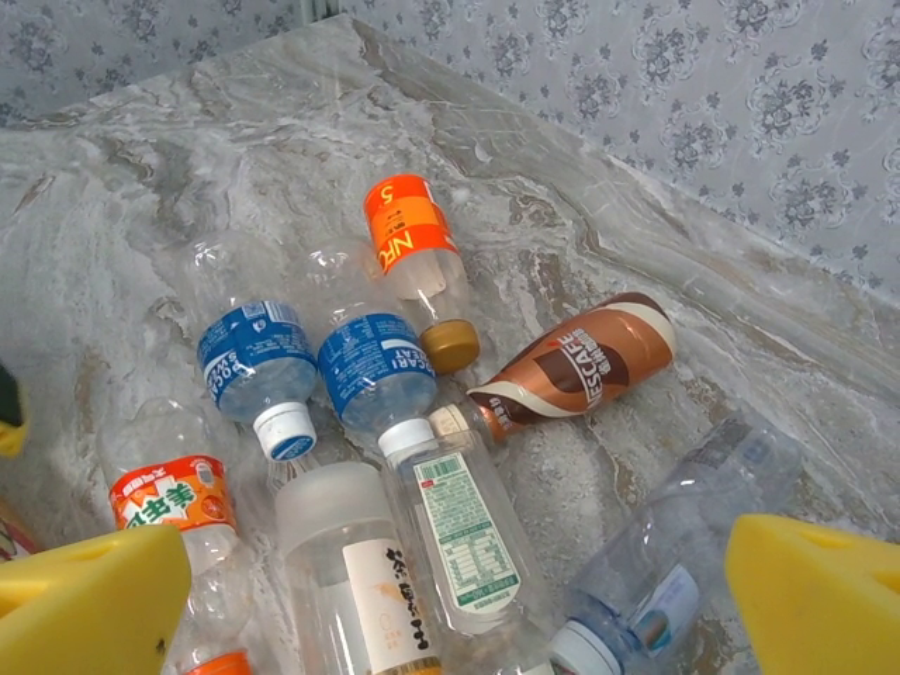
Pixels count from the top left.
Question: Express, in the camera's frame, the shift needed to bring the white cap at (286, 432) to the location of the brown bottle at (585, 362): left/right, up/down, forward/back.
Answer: right: 6.7 inches, then up: 1.5 inches, then forward: 1.2 inches

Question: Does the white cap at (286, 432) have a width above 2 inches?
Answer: no

